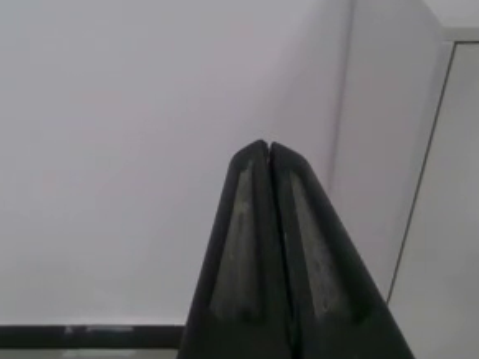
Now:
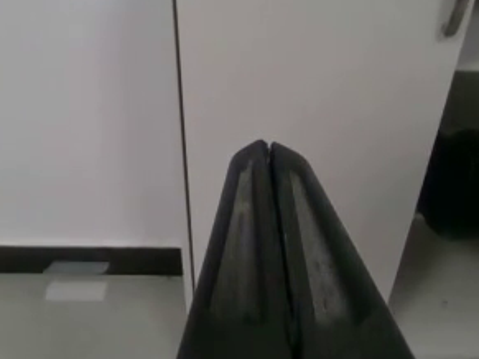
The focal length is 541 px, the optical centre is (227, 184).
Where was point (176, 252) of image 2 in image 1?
hidden
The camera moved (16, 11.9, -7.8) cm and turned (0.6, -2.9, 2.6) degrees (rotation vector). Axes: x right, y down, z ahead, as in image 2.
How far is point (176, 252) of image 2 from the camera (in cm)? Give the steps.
Match in image 1: hidden, so can't triangulate
Depth by eye ≈ 88.4 cm
